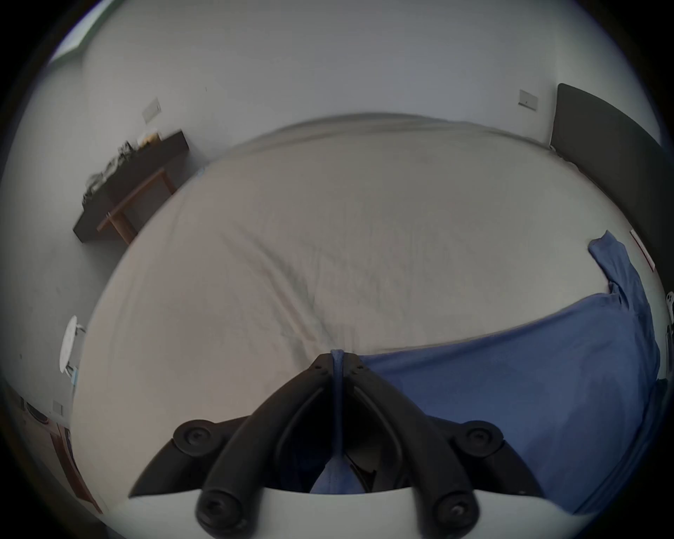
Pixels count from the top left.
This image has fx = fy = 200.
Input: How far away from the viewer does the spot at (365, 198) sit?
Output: approx. 279 millimetres
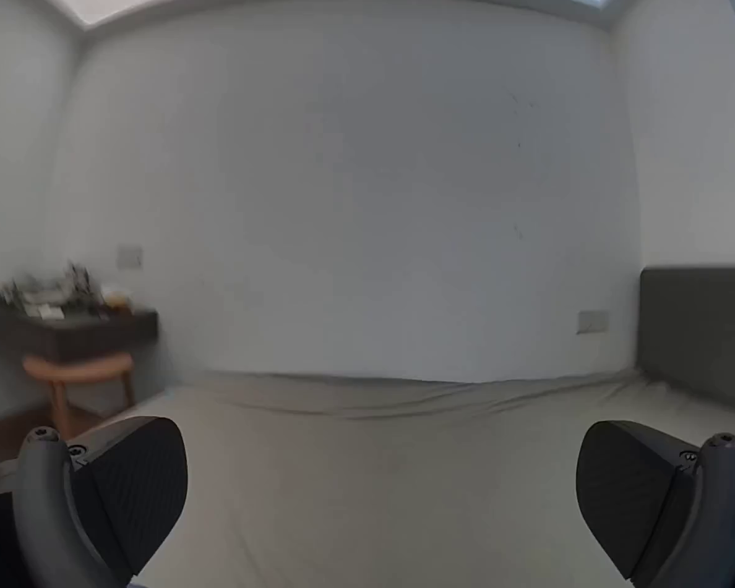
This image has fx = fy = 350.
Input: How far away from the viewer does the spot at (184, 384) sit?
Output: approx. 1267 millimetres
